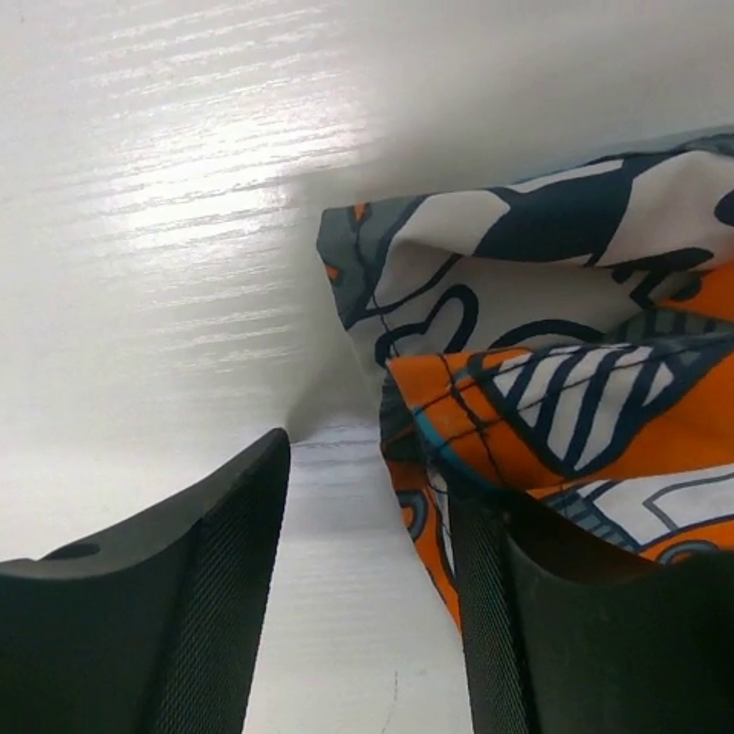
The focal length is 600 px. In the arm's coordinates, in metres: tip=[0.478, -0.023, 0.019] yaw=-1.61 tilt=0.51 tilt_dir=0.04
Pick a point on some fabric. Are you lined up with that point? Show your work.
Fabric: pixel (719, 291)
Where the gripper would land: (364, 435)
Gap right in the image ≈ 0.073 m
Gap up in the image ≈ 0.042 m
Image right, in the arm's axes = (cos(yaw), sin(yaw)) = (cos(-1.61), sin(-1.61)) = (-0.039, -0.999)
Image up, in the arm's axes = (-sin(yaw), cos(yaw)) = (0.999, -0.039)
Move = gap right * image right + gap up * image up = 0.073 * (-0.039, -0.999) + 0.042 * (0.999, -0.039) = (0.039, -0.075) m
New position = tip + move = (0.478, -0.023) + (0.039, -0.075) = (0.517, -0.098) m
Length of the move = sqrt(0.039^2 + (-0.075)^2) = 0.085 m
Lined up (within 0.02 m)? 0.085 >= 0.02, so no
